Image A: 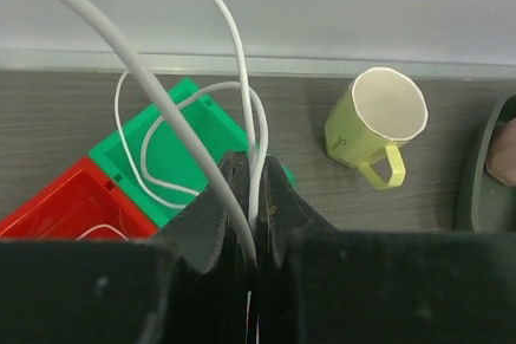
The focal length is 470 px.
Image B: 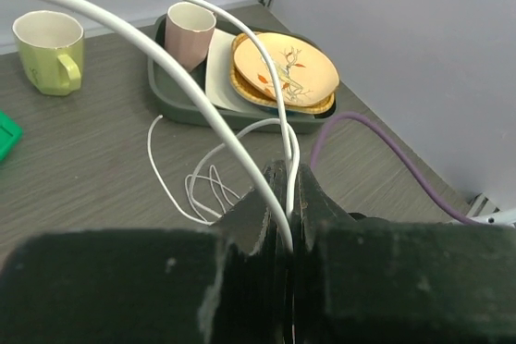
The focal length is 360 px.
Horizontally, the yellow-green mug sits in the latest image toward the left.
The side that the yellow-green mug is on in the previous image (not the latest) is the right.
